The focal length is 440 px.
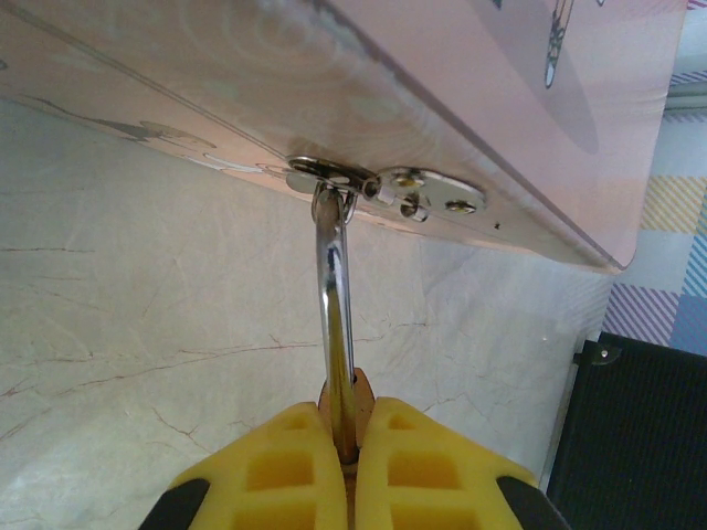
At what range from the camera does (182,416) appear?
0.416 feet

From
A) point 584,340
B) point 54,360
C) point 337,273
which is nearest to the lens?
point 337,273

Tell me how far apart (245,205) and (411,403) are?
0.15 metres

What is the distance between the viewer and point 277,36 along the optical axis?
40 millimetres

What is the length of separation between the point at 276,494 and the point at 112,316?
71 mm

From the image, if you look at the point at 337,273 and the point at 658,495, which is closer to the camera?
the point at 337,273

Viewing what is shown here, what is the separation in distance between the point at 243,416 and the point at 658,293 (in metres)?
0.68

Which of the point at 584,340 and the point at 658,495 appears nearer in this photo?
the point at 658,495

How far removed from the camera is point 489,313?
0.940 feet

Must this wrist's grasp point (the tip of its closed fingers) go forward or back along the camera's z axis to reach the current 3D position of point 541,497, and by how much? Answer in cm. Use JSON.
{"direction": "back", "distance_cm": 3.5}

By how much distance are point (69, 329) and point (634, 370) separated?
1.668ft

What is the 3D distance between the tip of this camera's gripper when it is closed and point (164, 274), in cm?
6.4

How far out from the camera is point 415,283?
0.689ft

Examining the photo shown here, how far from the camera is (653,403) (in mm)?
428

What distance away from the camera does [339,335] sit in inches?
2.90

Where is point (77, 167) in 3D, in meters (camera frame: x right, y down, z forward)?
(-0.060, -0.022, 0.096)

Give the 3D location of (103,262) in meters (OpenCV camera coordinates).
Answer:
(-0.059, -0.001, 0.103)

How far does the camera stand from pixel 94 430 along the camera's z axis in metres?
0.11

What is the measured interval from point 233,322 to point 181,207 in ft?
0.13

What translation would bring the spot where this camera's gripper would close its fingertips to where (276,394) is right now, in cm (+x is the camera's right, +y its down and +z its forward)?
(-2.6, 1.0, 6.1)

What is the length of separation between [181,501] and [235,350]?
0.268 feet

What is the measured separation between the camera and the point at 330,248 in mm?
71

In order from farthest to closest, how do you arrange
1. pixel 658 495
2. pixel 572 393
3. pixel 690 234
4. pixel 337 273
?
pixel 690 234
pixel 572 393
pixel 658 495
pixel 337 273

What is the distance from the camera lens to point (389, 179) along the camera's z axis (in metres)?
0.07

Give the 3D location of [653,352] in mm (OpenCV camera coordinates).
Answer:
(313, 88, 439)

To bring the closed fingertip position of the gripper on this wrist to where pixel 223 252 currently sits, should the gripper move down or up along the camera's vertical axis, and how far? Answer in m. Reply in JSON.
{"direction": "up", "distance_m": 0.039}

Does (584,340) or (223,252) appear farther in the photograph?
(584,340)
